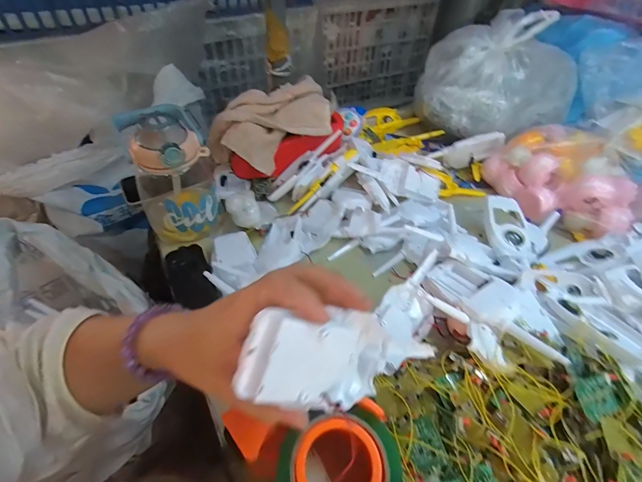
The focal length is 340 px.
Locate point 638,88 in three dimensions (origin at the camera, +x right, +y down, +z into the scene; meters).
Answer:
(0.606, -0.292, 0.642)

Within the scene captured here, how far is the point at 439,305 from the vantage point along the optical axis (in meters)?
0.372

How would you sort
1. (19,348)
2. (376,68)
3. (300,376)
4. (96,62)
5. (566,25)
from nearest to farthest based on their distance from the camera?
(300,376)
(19,348)
(96,62)
(566,25)
(376,68)

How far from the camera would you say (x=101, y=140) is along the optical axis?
23.70 inches

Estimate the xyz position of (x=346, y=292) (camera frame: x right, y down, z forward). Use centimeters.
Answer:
(1.6, 3.3, 21.4)

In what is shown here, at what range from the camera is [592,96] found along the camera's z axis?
672 millimetres

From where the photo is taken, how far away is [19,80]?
55.9cm

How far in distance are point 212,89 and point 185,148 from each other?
62.4cm

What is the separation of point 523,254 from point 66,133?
30.20 inches

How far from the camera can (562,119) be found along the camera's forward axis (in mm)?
694

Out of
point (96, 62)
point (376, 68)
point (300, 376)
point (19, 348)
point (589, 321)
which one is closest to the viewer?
point (300, 376)

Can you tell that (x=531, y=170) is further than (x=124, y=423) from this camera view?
Yes

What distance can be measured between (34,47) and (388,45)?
1088mm

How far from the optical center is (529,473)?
30.1 centimetres

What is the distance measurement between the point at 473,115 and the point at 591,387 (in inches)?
19.65

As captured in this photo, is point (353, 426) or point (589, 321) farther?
point (589, 321)

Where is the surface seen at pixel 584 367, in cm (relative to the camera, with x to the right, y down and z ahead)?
(26.5, 12.7, 33.8)

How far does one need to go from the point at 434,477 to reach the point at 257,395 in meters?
0.244

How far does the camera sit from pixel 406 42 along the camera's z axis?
1.295m

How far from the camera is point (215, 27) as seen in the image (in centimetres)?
83.2

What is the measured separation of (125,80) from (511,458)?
87.7 centimetres

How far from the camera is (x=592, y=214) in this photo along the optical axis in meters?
0.526

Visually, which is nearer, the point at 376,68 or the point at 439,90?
the point at 439,90
